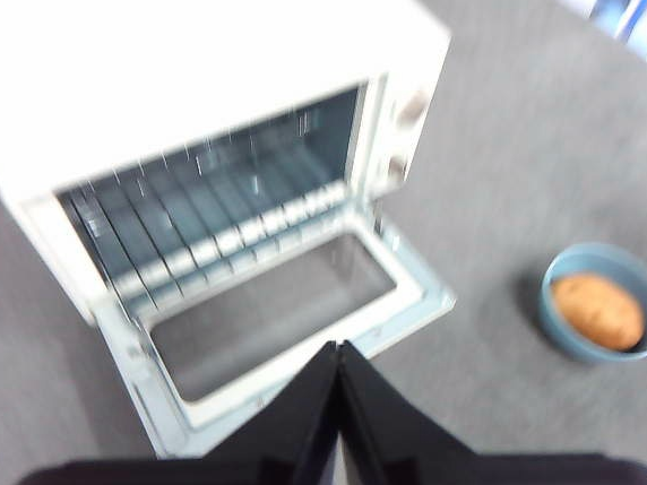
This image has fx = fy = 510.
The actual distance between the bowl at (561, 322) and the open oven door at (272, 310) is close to 28.2 cm.
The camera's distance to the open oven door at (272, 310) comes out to 51.9 cm.
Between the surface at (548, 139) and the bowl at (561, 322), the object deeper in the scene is the surface at (548, 139).
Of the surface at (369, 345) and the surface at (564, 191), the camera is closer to the surface at (369, 345).
